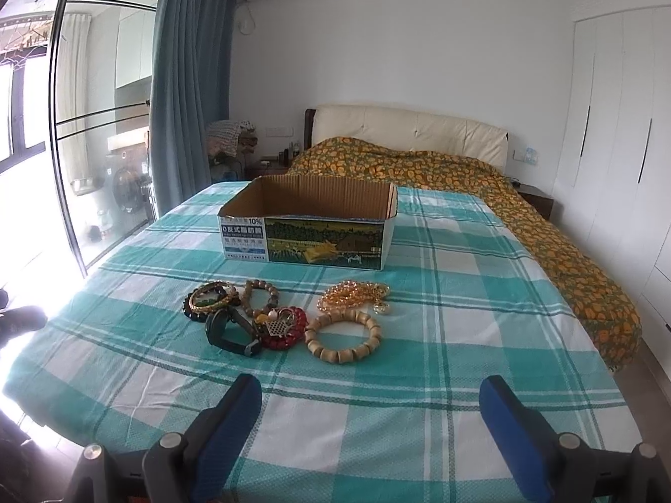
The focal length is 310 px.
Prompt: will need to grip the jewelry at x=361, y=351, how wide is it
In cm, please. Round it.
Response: 9 cm

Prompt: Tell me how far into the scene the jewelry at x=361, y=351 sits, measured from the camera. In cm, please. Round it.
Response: Close to 33 cm.

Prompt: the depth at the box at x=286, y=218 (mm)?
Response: It's roughly 444 mm from the lens.

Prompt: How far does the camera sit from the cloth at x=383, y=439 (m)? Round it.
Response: Somewhere near 0.25 m.

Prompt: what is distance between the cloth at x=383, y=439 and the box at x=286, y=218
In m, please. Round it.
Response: It's about 0.34 m.

